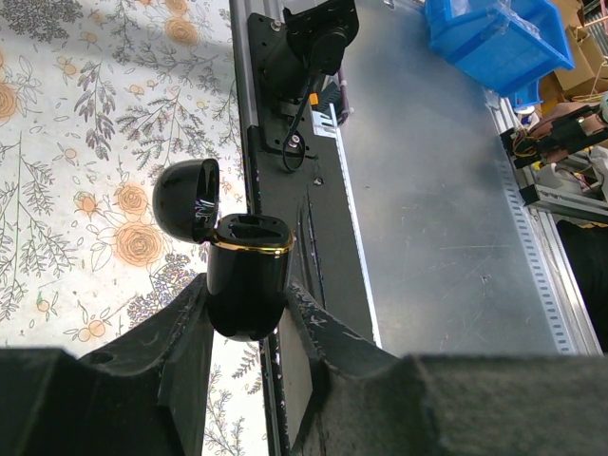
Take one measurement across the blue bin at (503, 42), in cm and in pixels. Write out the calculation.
True size ≈ 24.5 cm
Opposite edges: (430, 48), (568, 48)
Size in pixels = 568 - 430 = 138 px
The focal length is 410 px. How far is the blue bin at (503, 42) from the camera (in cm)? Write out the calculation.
Depth = focal length × true size / size in pixels = 410 × 24.5 / 138 = 72.8 cm
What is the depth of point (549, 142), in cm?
64.6
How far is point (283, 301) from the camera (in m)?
0.112
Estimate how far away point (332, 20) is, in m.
0.373
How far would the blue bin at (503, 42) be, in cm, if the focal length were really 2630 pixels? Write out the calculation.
Depth = focal length × true size / size in pixels = 2630 × 24.5 / 138 = 466.9 cm
